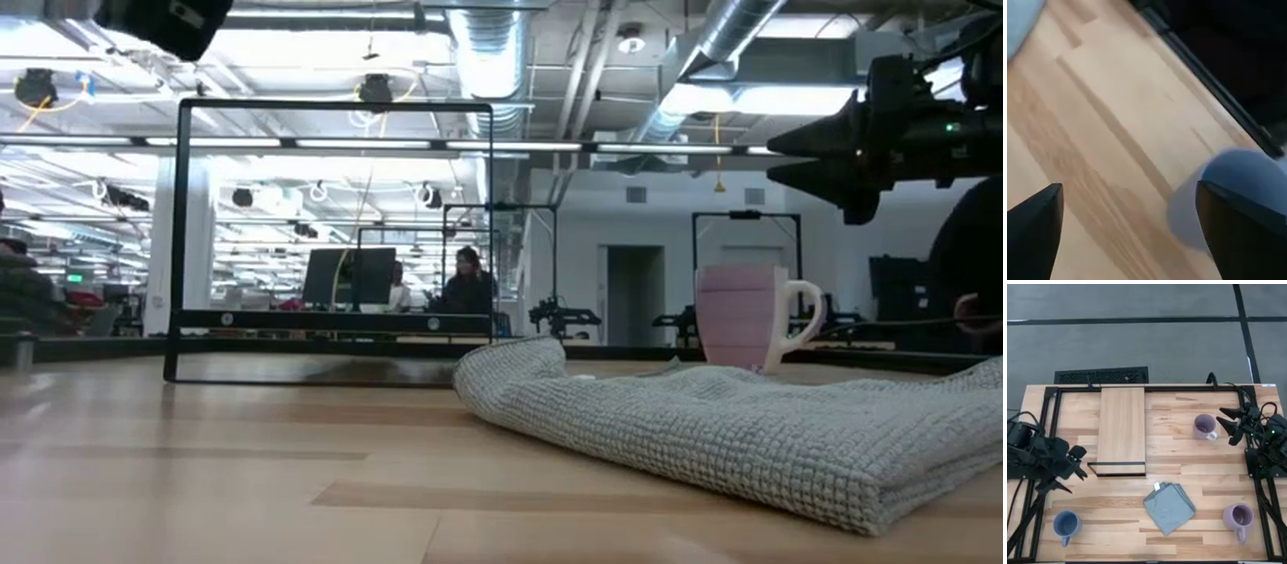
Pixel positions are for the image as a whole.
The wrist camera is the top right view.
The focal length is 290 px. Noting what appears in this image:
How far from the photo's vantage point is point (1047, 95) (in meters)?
0.339

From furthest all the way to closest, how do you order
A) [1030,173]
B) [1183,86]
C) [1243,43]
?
[1243,43] > [1183,86] > [1030,173]

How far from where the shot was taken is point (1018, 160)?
0.986 ft

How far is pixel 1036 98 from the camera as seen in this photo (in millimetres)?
334

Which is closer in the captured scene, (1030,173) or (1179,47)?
(1030,173)

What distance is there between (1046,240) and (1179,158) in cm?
28.2

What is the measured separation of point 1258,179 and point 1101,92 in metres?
0.201

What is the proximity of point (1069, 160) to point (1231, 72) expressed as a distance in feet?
0.851

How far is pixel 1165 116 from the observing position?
37.0cm

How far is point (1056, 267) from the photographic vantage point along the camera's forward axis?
0.890 ft

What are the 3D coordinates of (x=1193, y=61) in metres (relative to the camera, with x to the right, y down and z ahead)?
(0.062, -0.109, 0.416)

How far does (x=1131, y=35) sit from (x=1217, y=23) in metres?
0.138

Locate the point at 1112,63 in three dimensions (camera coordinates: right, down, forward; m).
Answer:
(-0.047, -0.102, 0.381)

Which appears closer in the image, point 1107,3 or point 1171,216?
point 1171,216

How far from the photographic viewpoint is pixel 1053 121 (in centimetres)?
32.8

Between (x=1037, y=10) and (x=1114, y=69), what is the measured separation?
0.132 meters

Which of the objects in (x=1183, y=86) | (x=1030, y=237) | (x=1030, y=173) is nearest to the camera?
(x=1030, y=237)

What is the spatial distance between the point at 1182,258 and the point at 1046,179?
0.166 m

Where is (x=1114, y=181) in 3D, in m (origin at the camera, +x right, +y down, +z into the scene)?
(-0.038, 0.046, 0.320)

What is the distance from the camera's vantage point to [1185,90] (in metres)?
0.394

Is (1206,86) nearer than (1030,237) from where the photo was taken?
No

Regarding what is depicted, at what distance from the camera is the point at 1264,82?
43.0 centimetres

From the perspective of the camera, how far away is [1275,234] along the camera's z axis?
70mm
